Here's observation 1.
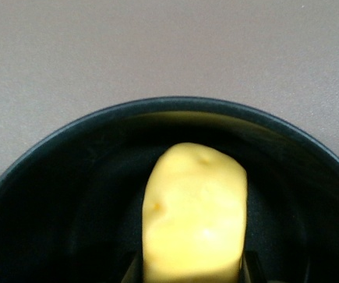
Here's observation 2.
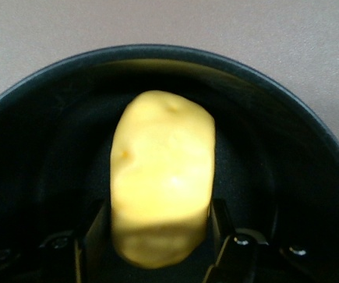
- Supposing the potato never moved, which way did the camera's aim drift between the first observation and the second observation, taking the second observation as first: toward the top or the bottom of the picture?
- the top
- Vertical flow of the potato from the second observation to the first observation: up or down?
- down
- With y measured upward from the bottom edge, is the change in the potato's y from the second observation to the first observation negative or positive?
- negative
